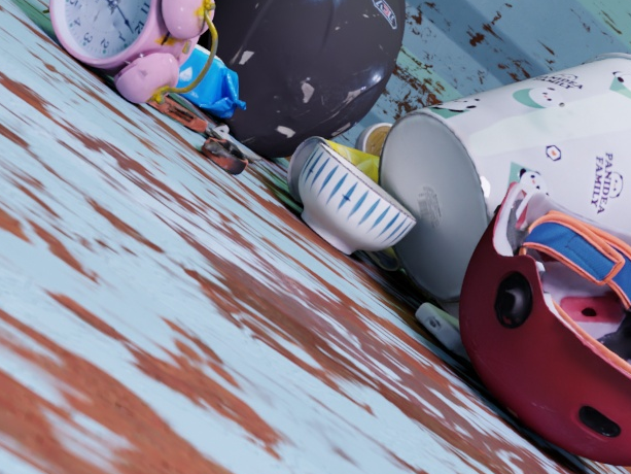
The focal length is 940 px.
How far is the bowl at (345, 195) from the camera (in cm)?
86.6
